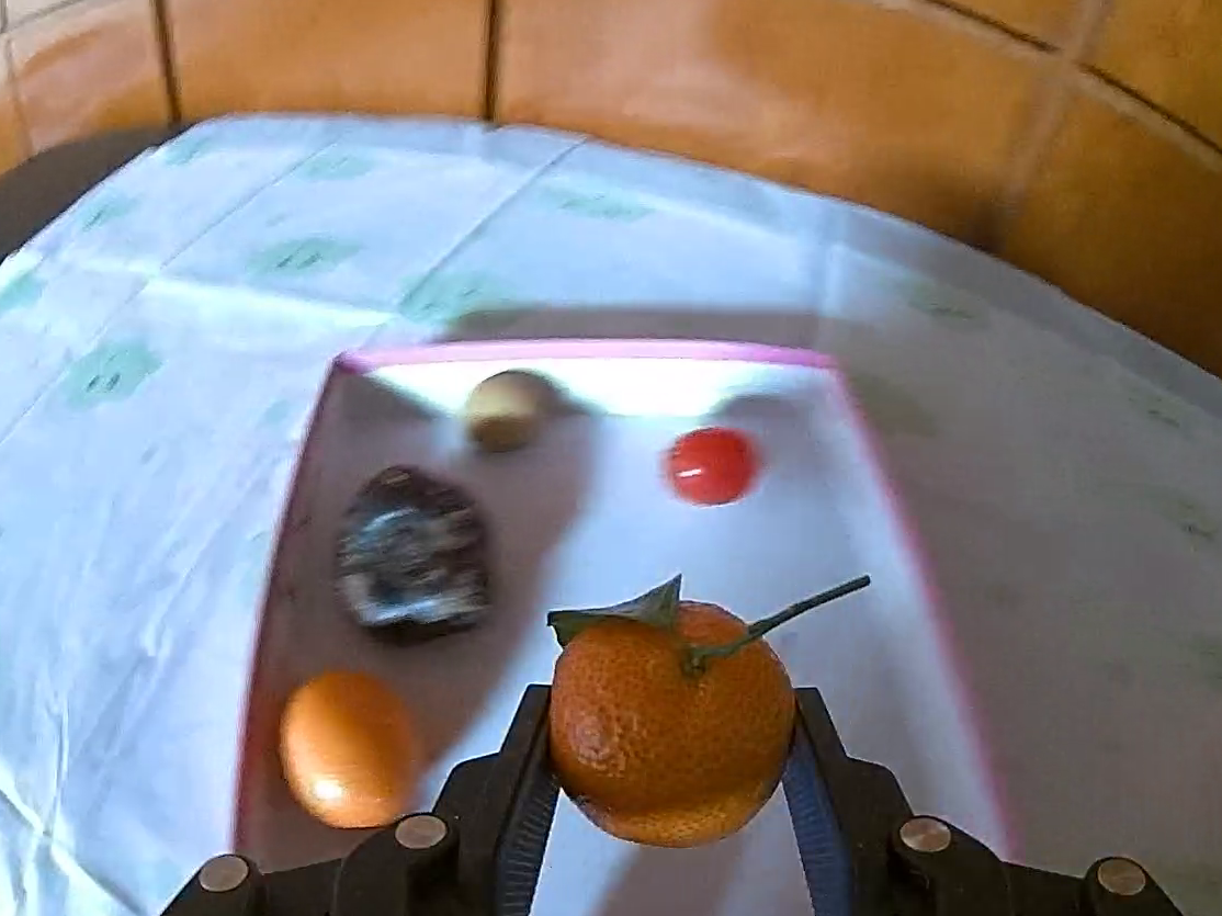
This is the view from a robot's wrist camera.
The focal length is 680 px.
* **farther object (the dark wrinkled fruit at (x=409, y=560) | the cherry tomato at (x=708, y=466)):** the cherry tomato
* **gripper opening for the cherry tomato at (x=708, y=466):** 3.1 cm
